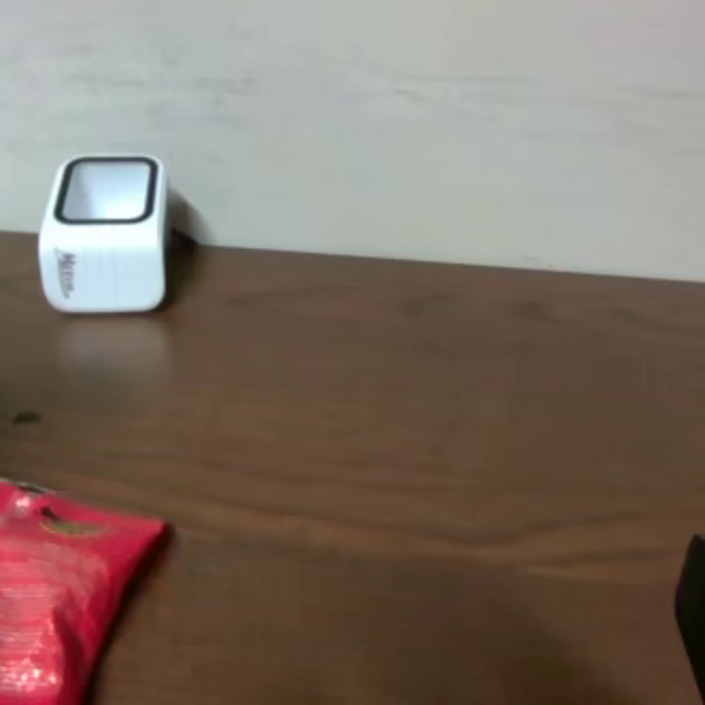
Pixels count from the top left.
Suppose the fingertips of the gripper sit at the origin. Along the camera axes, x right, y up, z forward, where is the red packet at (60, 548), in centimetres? (-10.2, -4.3, 17.6)
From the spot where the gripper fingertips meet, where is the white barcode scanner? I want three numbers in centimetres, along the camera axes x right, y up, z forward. (-15.1, 11.6, 38.3)
